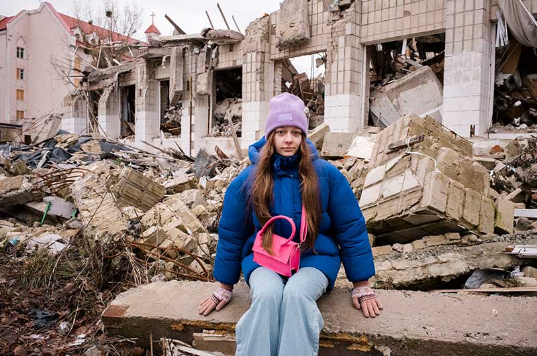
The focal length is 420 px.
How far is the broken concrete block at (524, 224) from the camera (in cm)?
499.6
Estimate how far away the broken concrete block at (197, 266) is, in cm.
461.3
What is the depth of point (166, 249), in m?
4.848
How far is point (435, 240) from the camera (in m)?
4.359
